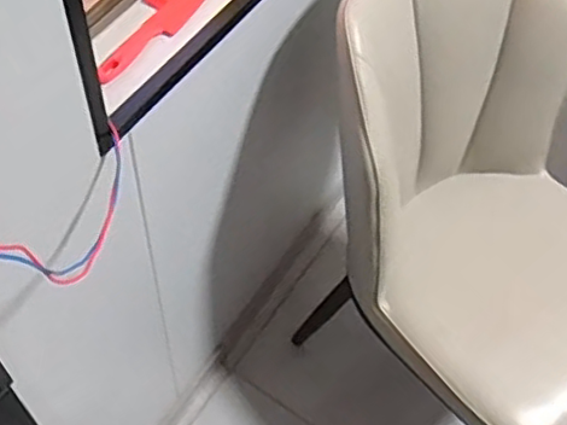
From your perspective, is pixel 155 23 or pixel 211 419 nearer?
pixel 155 23

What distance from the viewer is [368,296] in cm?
119.3

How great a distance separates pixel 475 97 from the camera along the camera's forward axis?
1.193 metres

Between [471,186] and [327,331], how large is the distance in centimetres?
50.5

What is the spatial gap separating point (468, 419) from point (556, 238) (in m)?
0.364

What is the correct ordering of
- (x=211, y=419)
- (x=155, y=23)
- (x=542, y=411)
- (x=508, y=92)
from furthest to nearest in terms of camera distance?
(x=211, y=419) → (x=508, y=92) → (x=542, y=411) → (x=155, y=23)

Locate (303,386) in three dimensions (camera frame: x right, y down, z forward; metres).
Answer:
(0.042, 0.380, 1.612)

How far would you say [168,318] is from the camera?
4.449 ft

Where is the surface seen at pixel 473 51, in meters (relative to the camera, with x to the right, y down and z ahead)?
(0.288, -0.246, 1.132)

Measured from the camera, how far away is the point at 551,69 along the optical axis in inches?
46.47

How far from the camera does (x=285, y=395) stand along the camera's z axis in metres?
1.595

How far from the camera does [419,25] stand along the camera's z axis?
1.053 m

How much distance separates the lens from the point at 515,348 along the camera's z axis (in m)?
1.202

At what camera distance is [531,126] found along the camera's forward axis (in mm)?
1254

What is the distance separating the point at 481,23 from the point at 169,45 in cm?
52.3

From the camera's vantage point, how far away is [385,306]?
115.8 centimetres

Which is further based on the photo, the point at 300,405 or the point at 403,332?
the point at 300,405

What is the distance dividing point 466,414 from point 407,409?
1.694 feet

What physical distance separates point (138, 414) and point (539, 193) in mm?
838

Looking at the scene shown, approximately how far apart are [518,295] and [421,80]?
1.313 ft

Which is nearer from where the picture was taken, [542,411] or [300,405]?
[542,411]

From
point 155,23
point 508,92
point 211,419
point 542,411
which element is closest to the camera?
point 155,23

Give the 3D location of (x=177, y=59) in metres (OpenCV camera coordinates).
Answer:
(-0.119, -0.172, 0.811)
